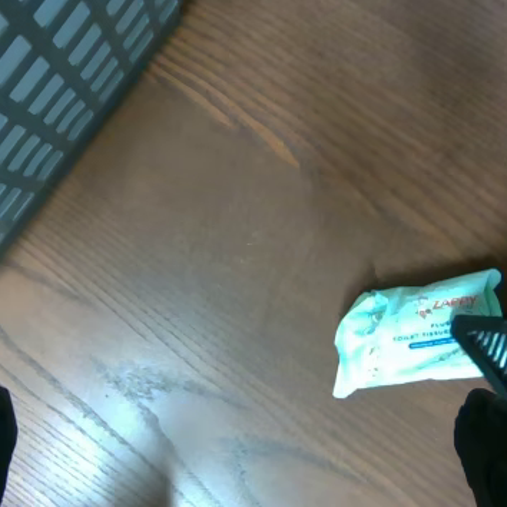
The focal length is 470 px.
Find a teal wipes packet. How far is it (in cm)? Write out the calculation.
Position in the image: (396, 344)
Edge pixels: (409, 286), (423, 378)
Size in the image = sqrt((423 - 409)^2 + (378 - 286)^2) = 93 px
Real size: about 6.7 cm
Depth = focal length * real size / size in the image = 470 * 6.7 / 93 = 33.9 cm
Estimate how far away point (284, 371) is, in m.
0.365
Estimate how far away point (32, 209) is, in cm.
36.0
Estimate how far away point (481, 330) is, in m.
0.289
